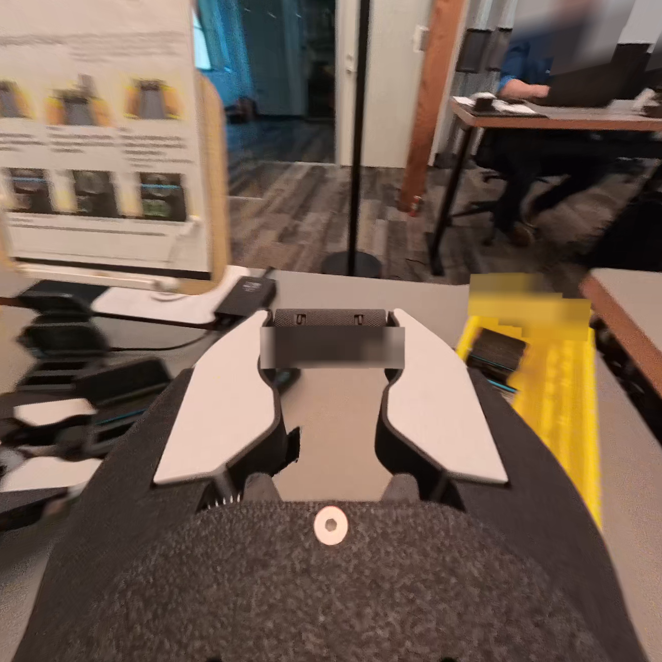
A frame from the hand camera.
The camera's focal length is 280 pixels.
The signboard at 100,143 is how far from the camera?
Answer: 306 millimetres
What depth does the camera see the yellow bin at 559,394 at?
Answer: 265 millimetres
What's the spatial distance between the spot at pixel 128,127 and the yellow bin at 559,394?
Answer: 516 millimetres
